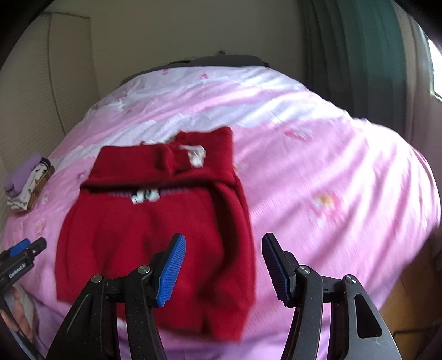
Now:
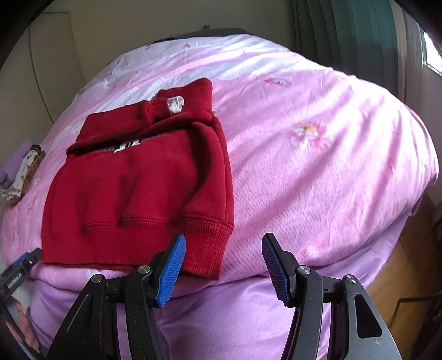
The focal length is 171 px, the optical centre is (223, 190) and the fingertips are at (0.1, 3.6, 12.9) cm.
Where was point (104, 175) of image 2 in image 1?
[123, 228]
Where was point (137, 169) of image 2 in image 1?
[161, 234]
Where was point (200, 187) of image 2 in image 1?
[227, 266]
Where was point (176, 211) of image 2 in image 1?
[203, 285]
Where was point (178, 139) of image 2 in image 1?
[201, 202]
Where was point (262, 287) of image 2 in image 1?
[275, 341]
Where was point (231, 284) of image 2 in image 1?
[248, 343]
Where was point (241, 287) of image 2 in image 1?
[256, 343]
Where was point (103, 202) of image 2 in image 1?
[126, 262]
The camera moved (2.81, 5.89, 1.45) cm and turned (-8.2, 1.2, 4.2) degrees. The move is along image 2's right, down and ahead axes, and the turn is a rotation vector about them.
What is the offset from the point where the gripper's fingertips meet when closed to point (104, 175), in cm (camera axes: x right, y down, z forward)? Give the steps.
In image 1: (123, 228)
Lens distortion: too large to triangulate
Depth ≈ 20.0 cm
Right of the camera ≈ -17.1 cm
Down from the camera ≈ -2.2 cm
Offset = (right, down, depth) − fingertips = (-17.1, -2.2, 20.0) − (0.1, 3.6, 12.9) = (-17.2, -5.8, 7.1) cm
Would the fingertips close on that exact spot? no
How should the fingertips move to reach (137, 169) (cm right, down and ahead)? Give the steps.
In image 1: (161, 234)
Lens distortion: too large to triangulate
Depth ≈ 19.3 cm
Right of the camera ≈ -10.8 cm
Down from the camera ≈ -2.6 cm
Offset = (right, down, depth) − fingertips = (-10.8, -2.6, 19.3) − (0.1, 3.6, 12.9) = (-10.9, -6.2, 6.4) cm
Would the fingertips close on that exact spot? no
